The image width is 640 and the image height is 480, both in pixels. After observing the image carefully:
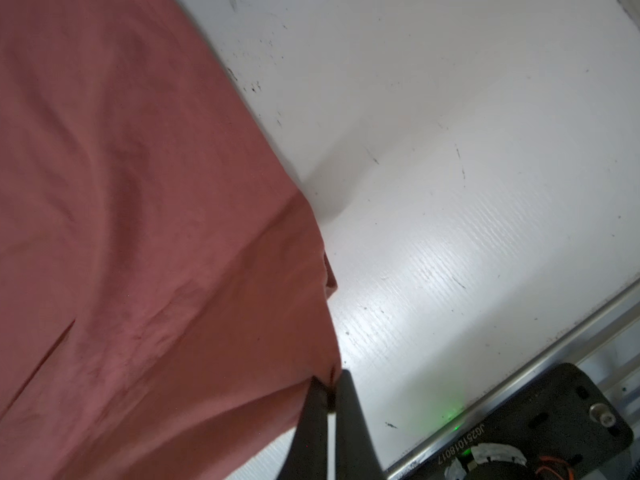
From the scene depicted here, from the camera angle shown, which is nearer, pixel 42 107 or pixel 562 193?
pixel 562 193

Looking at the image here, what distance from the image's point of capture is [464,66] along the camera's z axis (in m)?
0.169

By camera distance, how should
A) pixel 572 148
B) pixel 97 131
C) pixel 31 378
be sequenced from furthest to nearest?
1. pixel 31 378
2. pixel 97 131
3. pixel 572 148

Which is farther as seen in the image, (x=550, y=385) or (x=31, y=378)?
(x=31, y=378)

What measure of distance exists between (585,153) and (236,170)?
23.5 centimetres

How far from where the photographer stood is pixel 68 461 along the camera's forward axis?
22.8 centimetres

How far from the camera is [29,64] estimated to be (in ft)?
0.636

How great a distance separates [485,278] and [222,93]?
220 mm

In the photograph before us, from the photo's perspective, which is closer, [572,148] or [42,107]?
[572,148]

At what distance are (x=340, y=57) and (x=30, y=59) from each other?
21.9 centimetres

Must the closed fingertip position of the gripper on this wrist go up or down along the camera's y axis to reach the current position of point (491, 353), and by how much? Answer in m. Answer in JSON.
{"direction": "down", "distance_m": 0.029}

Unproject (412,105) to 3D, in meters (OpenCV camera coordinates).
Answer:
(0.062, -0.084, 0.175)

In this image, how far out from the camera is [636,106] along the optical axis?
0.536ft

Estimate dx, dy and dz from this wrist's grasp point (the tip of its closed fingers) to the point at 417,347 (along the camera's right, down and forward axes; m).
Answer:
(0.071, 0.026, 0.104)

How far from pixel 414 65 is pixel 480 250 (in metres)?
0.125

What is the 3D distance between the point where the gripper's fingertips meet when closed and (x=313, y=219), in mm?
111

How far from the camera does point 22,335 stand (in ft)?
0.736

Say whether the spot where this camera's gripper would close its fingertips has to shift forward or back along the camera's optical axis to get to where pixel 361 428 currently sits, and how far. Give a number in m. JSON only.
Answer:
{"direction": "back", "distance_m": 0.026}

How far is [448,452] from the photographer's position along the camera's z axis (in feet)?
0.642

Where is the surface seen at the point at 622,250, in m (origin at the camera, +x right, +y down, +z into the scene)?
(0.207, 0.006, 0.177)

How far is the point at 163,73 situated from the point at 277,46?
82 millimetres

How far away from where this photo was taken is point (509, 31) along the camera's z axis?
0.538 ft

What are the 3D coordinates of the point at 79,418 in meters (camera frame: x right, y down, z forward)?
(-0.193, 0.134, 0.224)

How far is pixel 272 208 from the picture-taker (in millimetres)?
190

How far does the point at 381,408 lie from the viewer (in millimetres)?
209

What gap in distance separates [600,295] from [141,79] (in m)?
0.350

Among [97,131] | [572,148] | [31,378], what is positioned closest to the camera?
[572,148]
